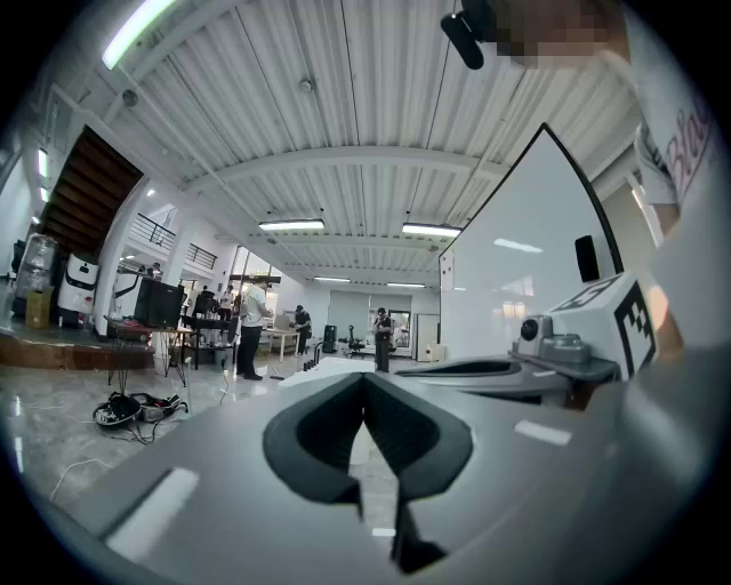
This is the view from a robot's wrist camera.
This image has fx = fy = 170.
measured depth of the surface at [272, 374] (meters): 2.69
depth at the surface at [390, 246] (meters): 3.02
the surface at [424, 221] camera range (meters): 2.47
estimated depth of the surface at [232, 375] (meters): 2.20
the surface at [449, 325] depth from viewpoint (meters): 1.05
Distance (the surface at [232, 375], the surface at [272, 374]) (meters): 0.69
the surface at [390, 246]–the surface at [424, 221] distance (meters): 0.77
